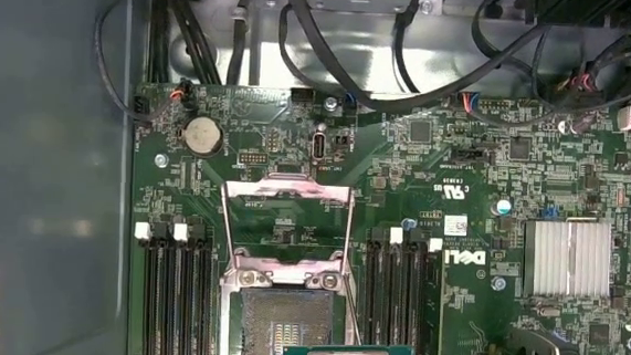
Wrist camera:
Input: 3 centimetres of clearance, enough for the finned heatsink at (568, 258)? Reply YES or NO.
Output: NO
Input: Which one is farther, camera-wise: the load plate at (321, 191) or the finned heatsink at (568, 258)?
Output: the finned heatsink
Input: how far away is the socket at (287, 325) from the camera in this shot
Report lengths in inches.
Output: The camera is 9.8 inches from the socket at (287, 325).
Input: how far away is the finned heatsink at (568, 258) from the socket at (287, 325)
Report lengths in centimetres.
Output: Best guess: 16.2 centimetres.
